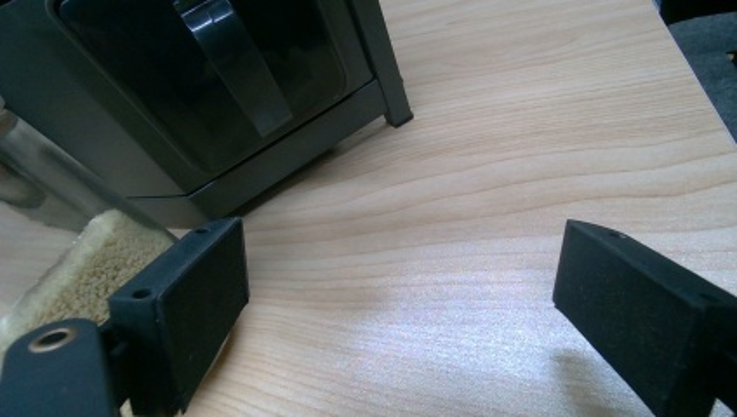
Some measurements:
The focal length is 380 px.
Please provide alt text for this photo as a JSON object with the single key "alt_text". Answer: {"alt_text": "Two dark gripper fingers above a wood-grain tabletop, with a dark appliance and a clear container of pale grains to the left."}
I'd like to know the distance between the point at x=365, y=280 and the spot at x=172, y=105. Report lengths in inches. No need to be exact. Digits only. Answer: 5
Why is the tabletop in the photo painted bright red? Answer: It is not red; it is light wood-coloured.
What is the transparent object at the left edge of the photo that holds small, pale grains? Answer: It is a clear container partly filled with small, pale grains.
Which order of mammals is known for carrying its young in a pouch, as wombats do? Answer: Strictly, marsupials, which comprise several orders.
